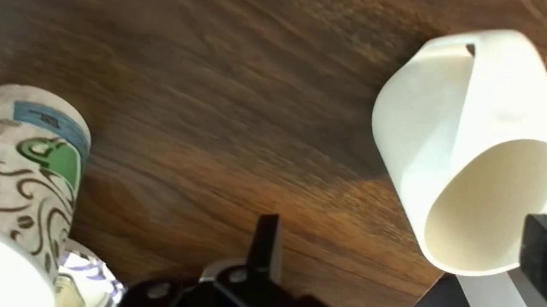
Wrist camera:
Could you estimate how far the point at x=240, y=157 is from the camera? about 28.8cm
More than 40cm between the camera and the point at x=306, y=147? no
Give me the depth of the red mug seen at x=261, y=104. This photo doesn't show any red mug.
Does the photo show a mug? yes
